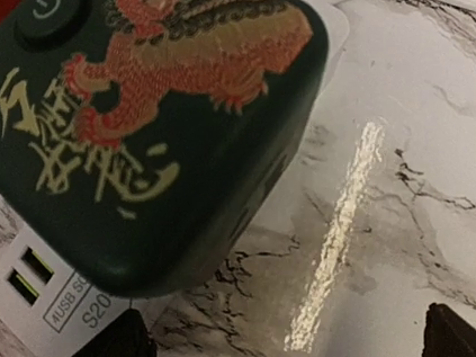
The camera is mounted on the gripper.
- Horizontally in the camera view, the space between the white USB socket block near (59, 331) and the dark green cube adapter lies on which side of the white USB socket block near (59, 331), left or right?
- Right.
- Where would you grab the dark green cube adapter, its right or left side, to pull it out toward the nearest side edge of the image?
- Left.
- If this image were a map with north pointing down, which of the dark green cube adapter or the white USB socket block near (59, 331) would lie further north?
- The white USB socket block.
